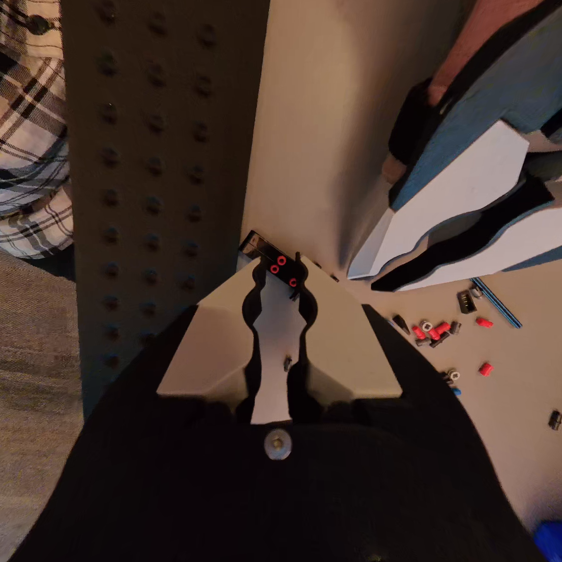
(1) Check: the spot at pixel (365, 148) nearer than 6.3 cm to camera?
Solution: Nope.
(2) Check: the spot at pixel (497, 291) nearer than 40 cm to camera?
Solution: Yep.
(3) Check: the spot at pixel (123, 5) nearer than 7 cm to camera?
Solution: Nope.
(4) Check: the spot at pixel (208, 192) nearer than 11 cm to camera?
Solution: Nope.
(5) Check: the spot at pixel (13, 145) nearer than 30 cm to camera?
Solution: Yep.
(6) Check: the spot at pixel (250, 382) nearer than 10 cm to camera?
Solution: Yep.
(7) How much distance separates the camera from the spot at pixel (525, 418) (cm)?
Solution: The camera is 20.7 cm from the spot at pixel (525, 418).
